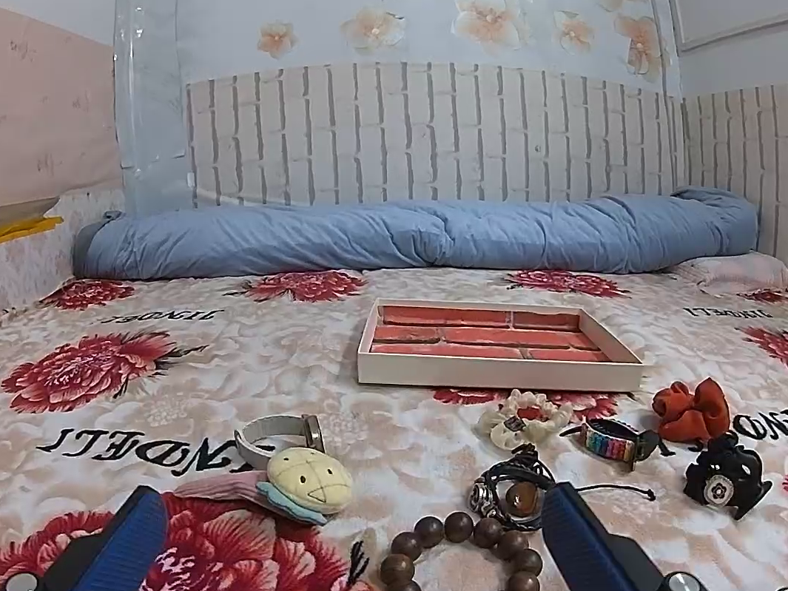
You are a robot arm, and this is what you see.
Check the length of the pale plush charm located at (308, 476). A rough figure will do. 6 cm
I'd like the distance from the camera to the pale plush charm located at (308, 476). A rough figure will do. 29 cm
